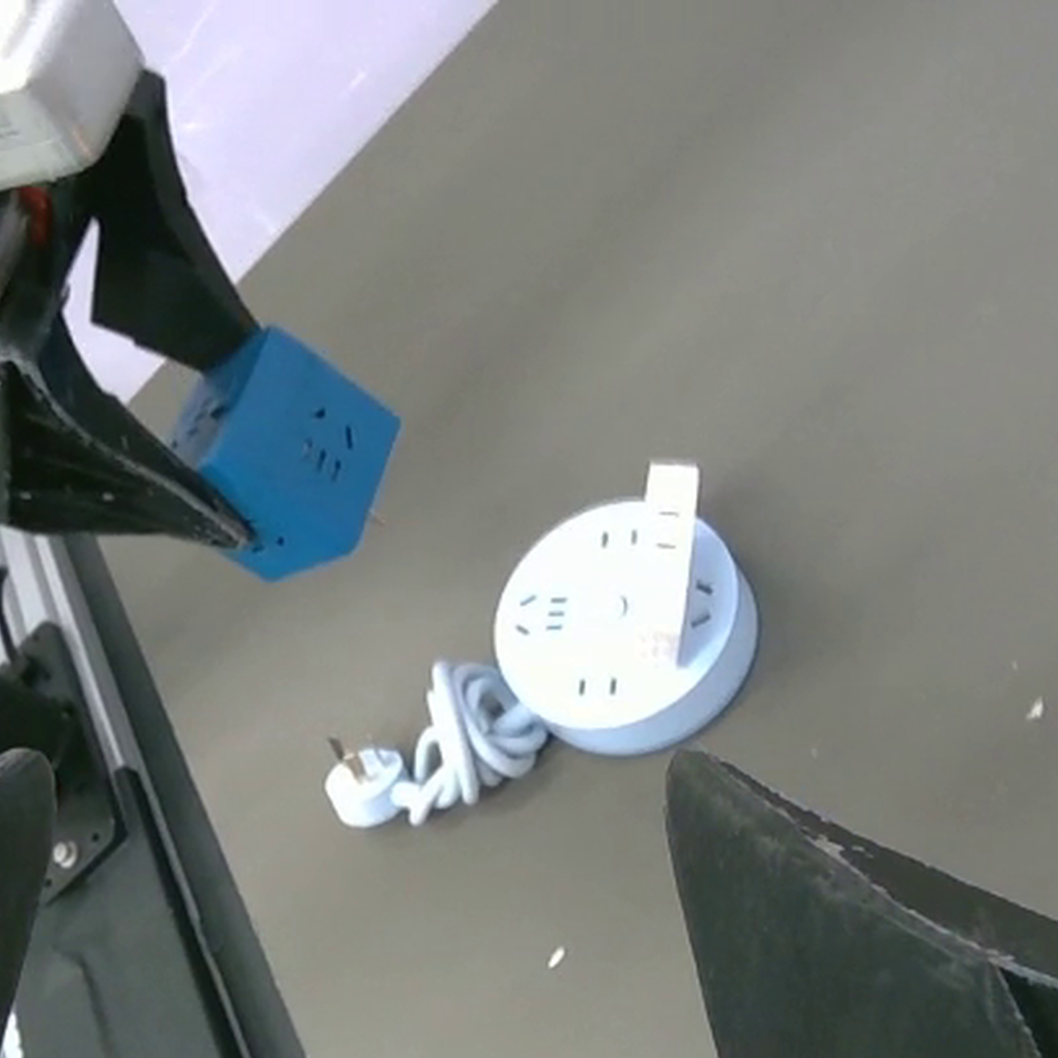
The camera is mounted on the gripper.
To shift the view from the round power strip seen at <588, 599> toward the white plug seen at <365, 778>, should the camera pan left or right? Return JSON.
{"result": "left"}
If the blue plug block seen at <289, 440> shifted slightly left in the frame, would the horizontal distance between the blue plug block seen at <289, 440> and the round power strip seen at <588, 599> shrink? Return JSON.
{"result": "no"}
Seen through the front of a slide of this image, which side holds the blue plug block seen at <289, 440>, left or right? Return JSON.
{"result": "left"}
